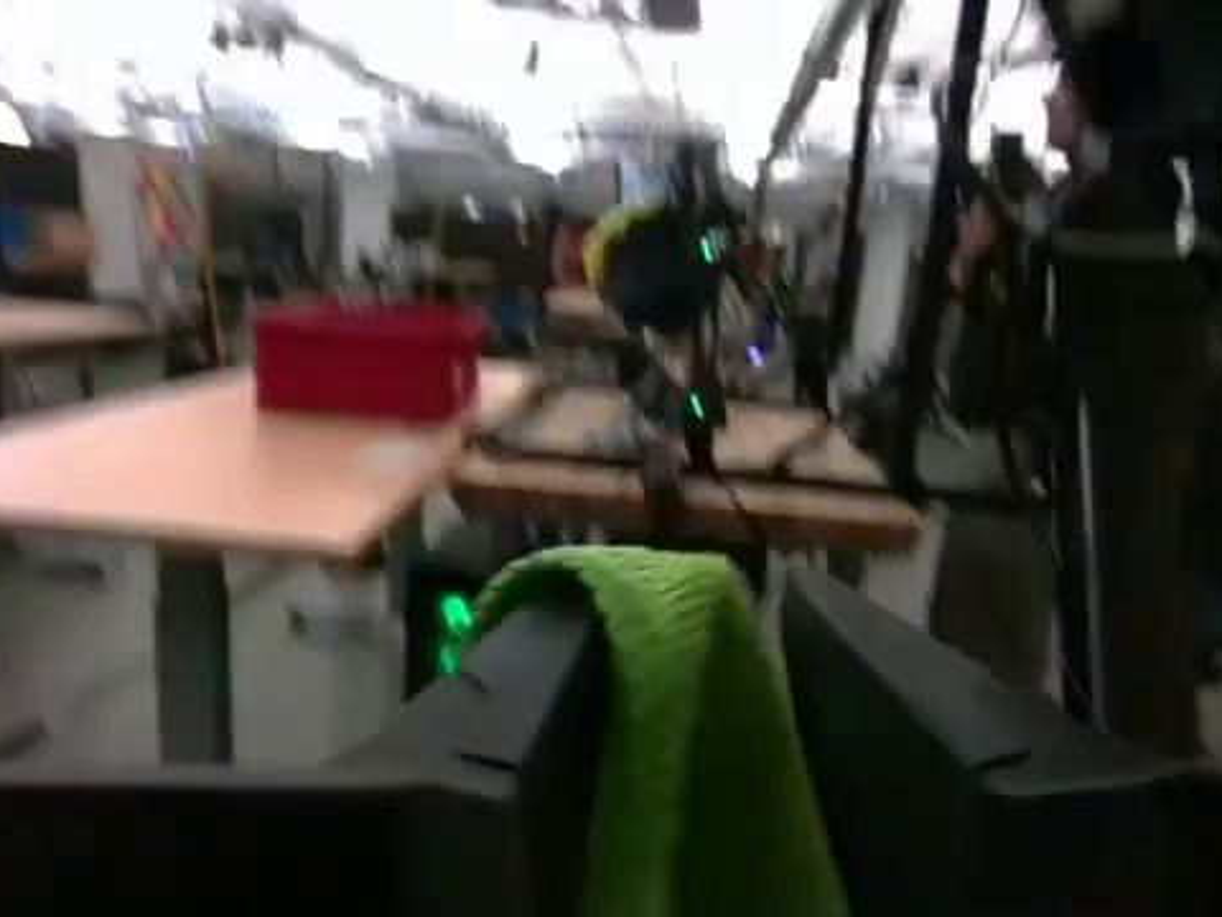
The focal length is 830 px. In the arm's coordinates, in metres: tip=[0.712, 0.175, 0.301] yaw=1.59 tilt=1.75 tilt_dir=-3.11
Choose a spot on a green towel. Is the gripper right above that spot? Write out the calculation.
Green towel: pixel (706, 818)
Where the gripper would land: (705, 609)
Offset right in the picture ≈ 0.001 m
Offset up in the picture ≈ -0.011 m
Picture right, in the arm's axes = (cos(yaw), sin(yaw)) = (cos(1.59), sin(1.59)) = (-0.019, 1.000)
Picture up, in the arm's axes = (-sin(yaw), cos(yaw)) = (-1.000, -0.019)
Move = offset right × picture right + offset up × picture up = 0.001 × (-0.019, 1.000) + (-0.011) × (-1.000, -0.019) = (0.011, 0.001) m
Goal = tip + move = (0.712, 0.175) + (0.011, 0.001) = (0.723, 0.176) m
Distance to move = √(0.011² + 0.001²) = 0.011 m
Lined up (within 0.02 m)? 0.011 < 0.02, so yes
